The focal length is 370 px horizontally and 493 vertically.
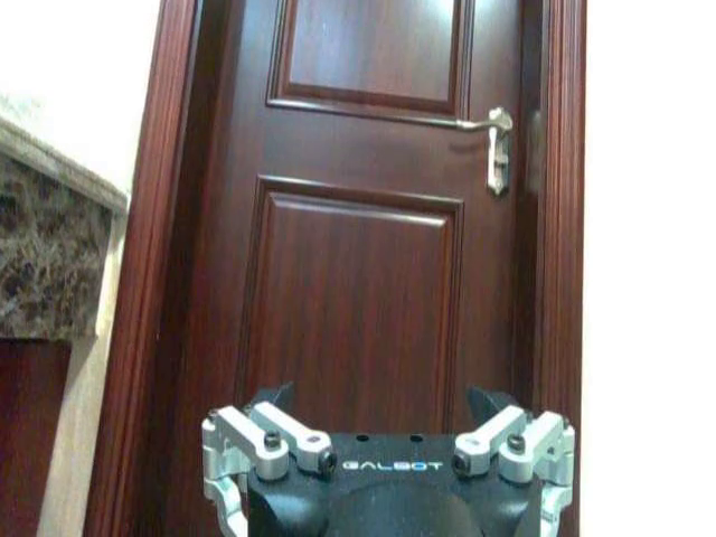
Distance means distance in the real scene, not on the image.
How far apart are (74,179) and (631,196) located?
36.73 inches

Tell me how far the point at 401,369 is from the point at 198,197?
1.621ft

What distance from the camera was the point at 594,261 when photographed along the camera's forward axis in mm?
659

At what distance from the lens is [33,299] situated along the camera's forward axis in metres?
0.504

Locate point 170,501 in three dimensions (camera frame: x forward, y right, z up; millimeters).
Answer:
(696, -382, -334)

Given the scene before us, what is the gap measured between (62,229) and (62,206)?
0.088 feet

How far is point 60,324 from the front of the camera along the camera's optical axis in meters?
0.558

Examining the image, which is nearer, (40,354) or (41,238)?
(41,238)

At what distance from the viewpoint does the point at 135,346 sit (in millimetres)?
631

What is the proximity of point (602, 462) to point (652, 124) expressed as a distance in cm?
48.3

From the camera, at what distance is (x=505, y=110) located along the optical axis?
0.791 m

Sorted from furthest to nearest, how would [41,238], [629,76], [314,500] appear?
[629,76] → [41,238] → [314,500]

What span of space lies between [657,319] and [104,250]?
992 millimetres

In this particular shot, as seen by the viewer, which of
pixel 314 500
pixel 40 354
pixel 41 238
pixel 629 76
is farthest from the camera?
pixel 629 76

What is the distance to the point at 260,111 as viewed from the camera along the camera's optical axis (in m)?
0.791

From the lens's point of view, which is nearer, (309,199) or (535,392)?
(535,392)

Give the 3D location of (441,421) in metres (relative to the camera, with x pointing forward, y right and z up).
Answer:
(0.723, 0.150, -0.222)

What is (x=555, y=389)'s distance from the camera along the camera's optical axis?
0.614 meters

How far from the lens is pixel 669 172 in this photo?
0.678m

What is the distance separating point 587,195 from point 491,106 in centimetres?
24.6

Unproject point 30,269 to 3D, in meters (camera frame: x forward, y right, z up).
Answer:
(0.497, -0.469, 0.004)

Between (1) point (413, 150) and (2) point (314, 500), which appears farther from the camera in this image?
(1) point (413, 150)

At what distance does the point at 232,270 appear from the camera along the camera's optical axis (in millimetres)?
751
